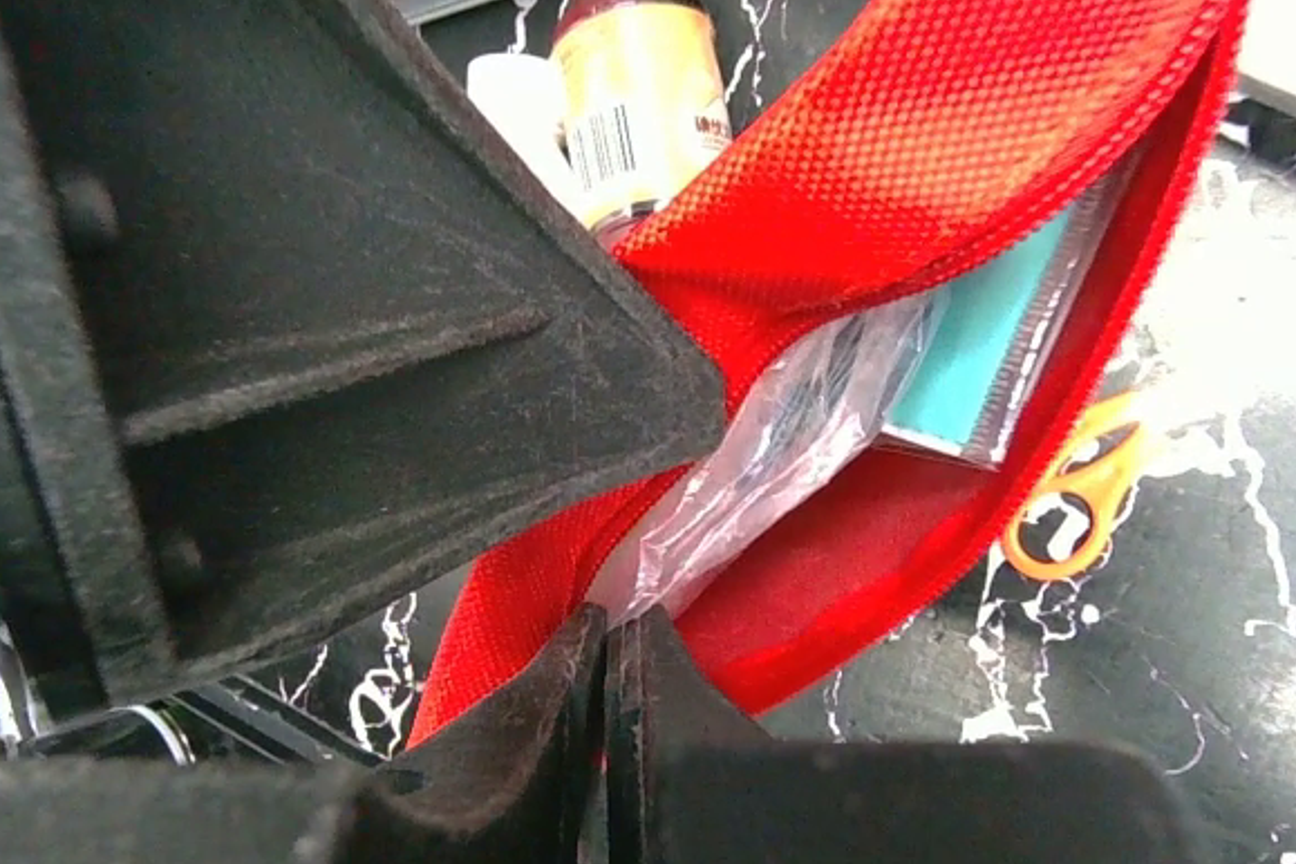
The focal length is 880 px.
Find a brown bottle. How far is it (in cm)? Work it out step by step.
Location: (648, 124)
Opposite edges: (566, 113), (721, 90)
Apparent size = sqrt((721 - 566)**2 + (113 - 90)**2) = 157 px
Physical size ~ 4.0 cm
Distance from the camera = focal length * physical size / apparent size = 880 * 4.0 / 157 = 22.4 cm
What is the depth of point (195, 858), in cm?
3.1
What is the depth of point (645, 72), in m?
0.215
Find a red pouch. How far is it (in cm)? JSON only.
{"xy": [977, 97], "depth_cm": 9.1}
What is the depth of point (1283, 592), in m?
0.204
